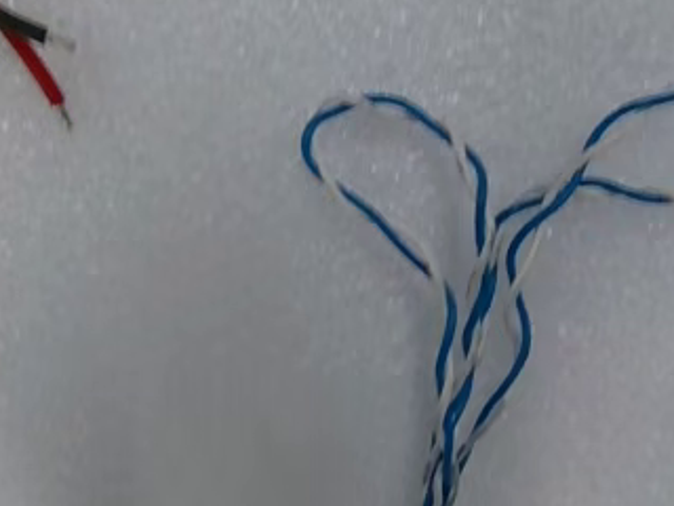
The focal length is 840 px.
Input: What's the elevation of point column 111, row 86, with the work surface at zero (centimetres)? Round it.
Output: 0 centimetres
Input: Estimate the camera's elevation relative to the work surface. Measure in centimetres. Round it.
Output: 10 centimetres
